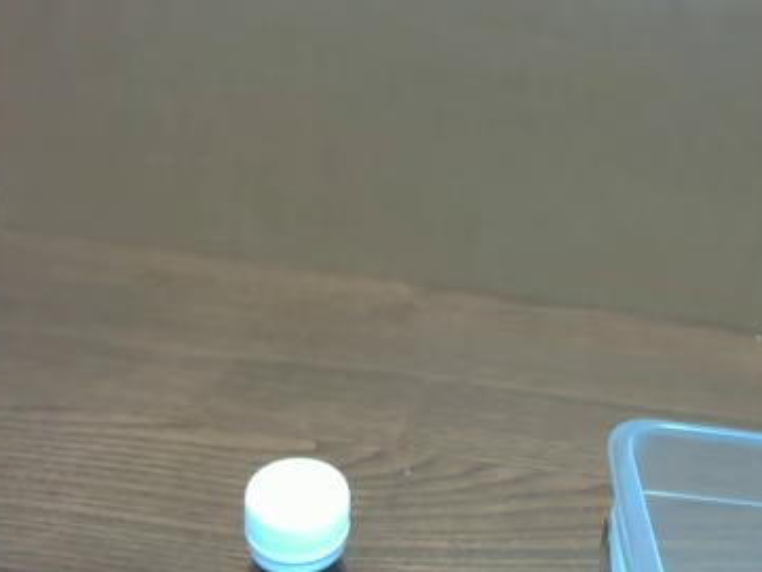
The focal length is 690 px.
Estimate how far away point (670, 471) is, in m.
0.284
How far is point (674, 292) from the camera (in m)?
0.611
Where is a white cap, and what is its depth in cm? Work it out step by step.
Position in the image: (296, 486)
Endpoints: (245, 517), (349, 517)
Apparent size = 349 − 245 = 104 px
True size ≈ 2.8 cm
Distance = focal length × true size / apparent size = 690 × 2.8 / 104 = 18.6 cm
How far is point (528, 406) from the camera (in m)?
0.465
